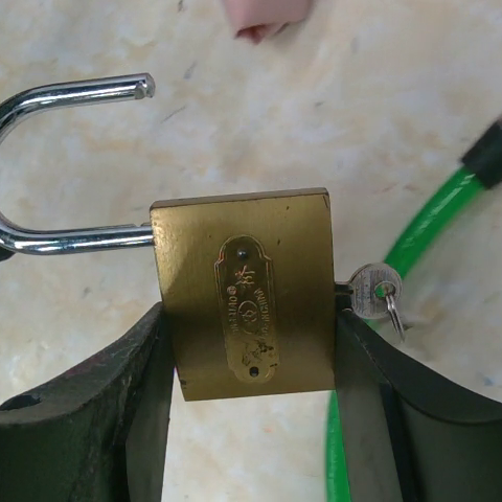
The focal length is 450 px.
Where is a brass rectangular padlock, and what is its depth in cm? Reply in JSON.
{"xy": [243, 245], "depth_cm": 12.6}
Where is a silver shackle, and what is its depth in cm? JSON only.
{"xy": [126, 88], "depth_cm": 13.5}
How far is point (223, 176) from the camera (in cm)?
23.5
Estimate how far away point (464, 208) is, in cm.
18.6
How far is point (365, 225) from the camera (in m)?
0.20
